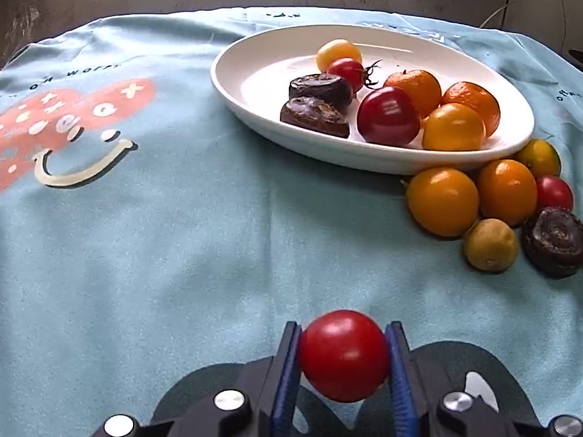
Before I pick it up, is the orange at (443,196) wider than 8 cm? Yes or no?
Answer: No.
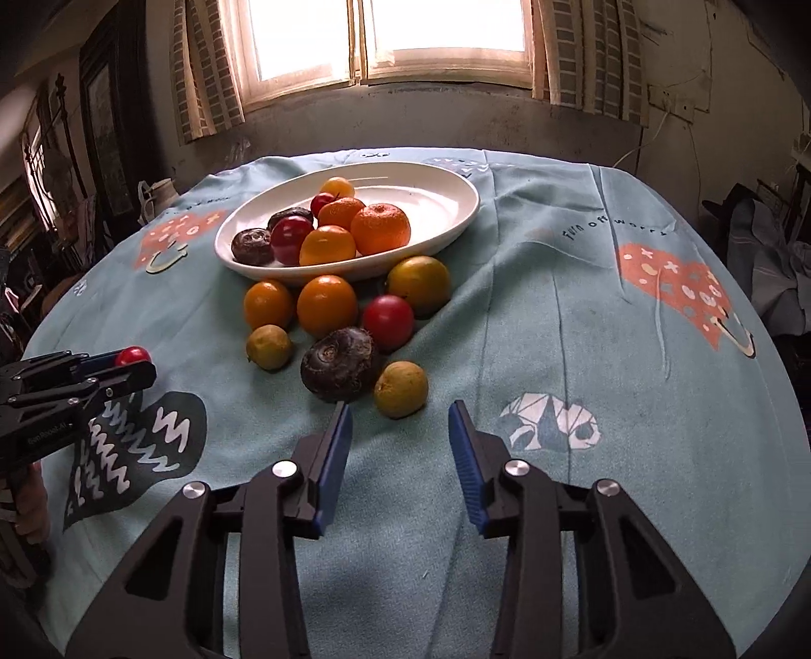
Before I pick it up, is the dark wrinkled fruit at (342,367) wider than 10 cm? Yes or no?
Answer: No.
